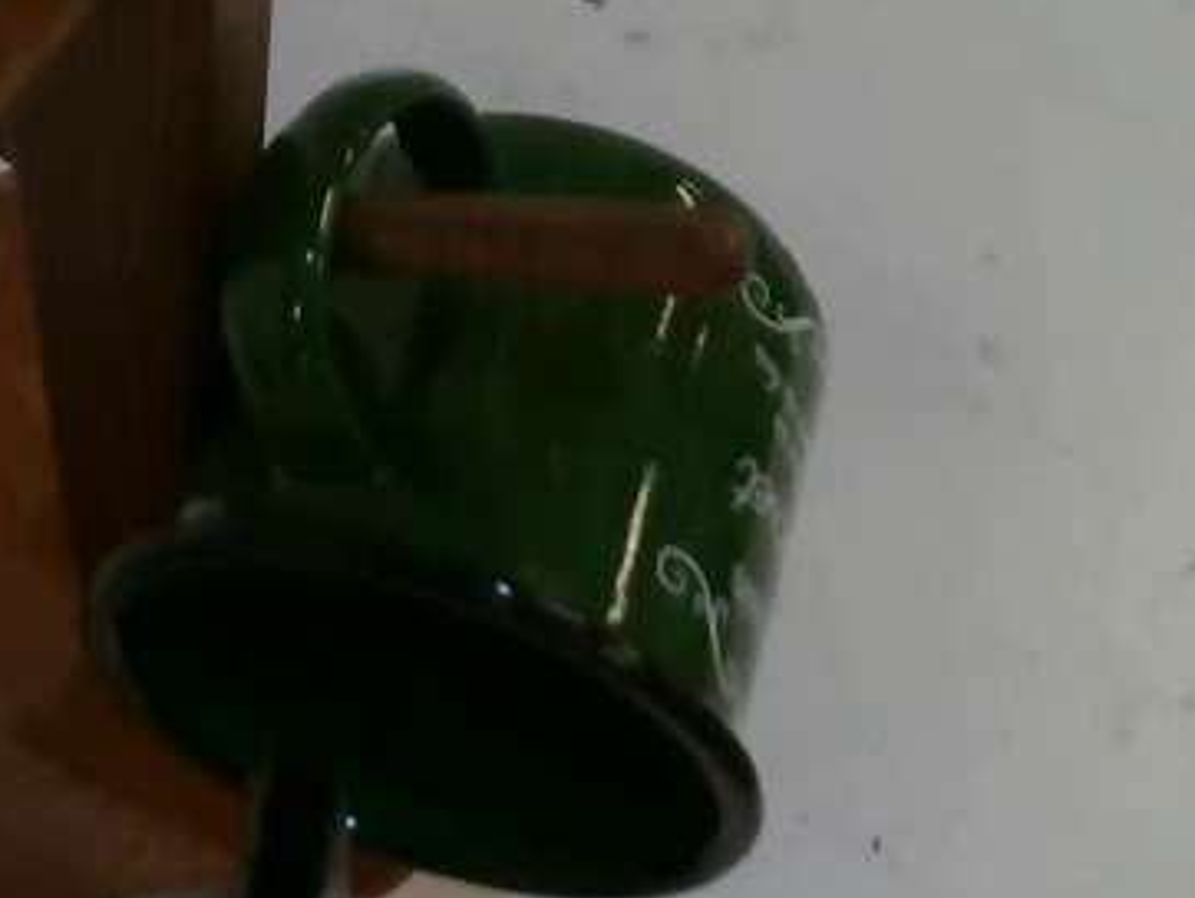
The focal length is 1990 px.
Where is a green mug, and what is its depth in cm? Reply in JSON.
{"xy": [467, 562], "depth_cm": 22.7}
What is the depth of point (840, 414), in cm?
39.3
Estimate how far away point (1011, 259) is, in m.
0.41
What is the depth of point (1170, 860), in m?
0.36
